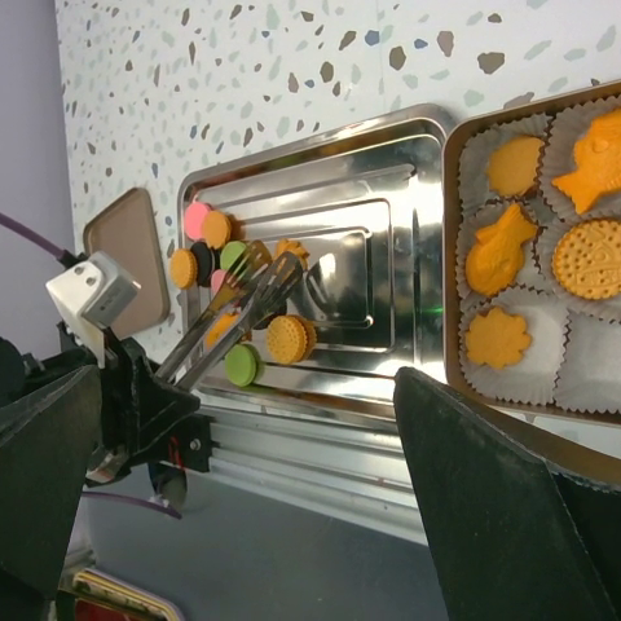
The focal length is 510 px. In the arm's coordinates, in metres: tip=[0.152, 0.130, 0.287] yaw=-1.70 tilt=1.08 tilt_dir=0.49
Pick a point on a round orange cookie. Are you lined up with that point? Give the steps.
Round orange cookie: pixel (600, 258)
Going straight down, the gripper lands at: (553, 324)
Offset right in the image ≈ 0.030 m
Offset up in the image ≈ 0.042 m
Image right, in the arm's axes = (cos(yaw), sin(yaw)) = (cos(-1.70), sin(-1.70)) = (-0.129, -0.992)
Image up, in the arm's axes = (-sin(yaw), cos(yaw)) = (0.992, -0.129)
Move = offset right × image right + offset up × image up = 0.030 × (-0.129, -0.992) + 0.042 × (0.992, -0.129) = (0.038, -0.035) m
Goal = tip + move = (0.152, 0.130) + (0.038, -0.035) = (0.190, 0.095) m
Length of the move = √(0.038² + (-0.035)²) = 0.052 m
Lined up (within 0.02 m)? 0.052 ≥ 0.02, so no
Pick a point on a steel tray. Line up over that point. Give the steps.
Steel tray: pixel (353, 190)
Going straight down, the gripper lands at: (553, 324)
Offset right in the image ≈ -0.162 m
Offset up in the image ≈ 0.106 m
Image right, in the arm's axes = (cos(yaw), sin(yaw)) = (cos(-1.70), sin(-1.70)) = (-0.129, -0.992)
Image up, in the arm's axes = (-sin(yaw), cos(yaw)) = (0.992, -0.129)
Move = offset right × image right + offset up × image up = -0.162 × (-0.129, -0.992) + 0.106 × (0.992, -0.129) = (0.126, 0.147) m
Goal = tip + move = (0.152, 0.130) + (0.126, 0.147) = (0.278, 0.277) m
Length of the move = √(0.126² + 0.147²) = 0.194 m
Lined up before the move (within 0.02 m)? 0.194 ≥ 0.02, so no
